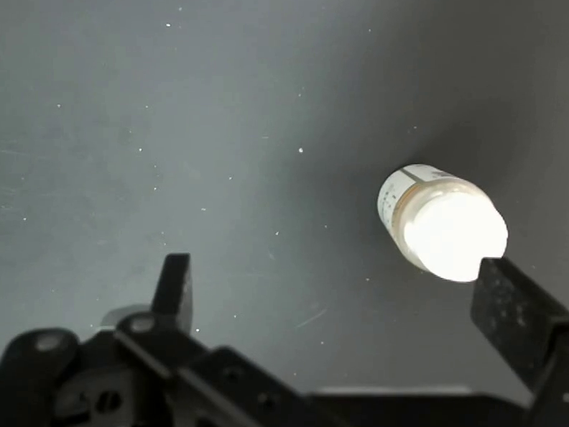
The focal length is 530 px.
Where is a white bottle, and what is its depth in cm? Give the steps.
Pixel: (444, 222)
Endpoints: (405, 256), (476, 185)
Size in the image = √((476 − 405)² + (256 − 185)²) = 100 px
Actual size ≈ 5.0 cm
Depth = focal length × actual size ÷ size in the image = 530 × 5.0 ÷ 100 = 26.5 cm
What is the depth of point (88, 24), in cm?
35.8
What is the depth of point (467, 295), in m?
0.366
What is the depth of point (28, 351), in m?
0.103
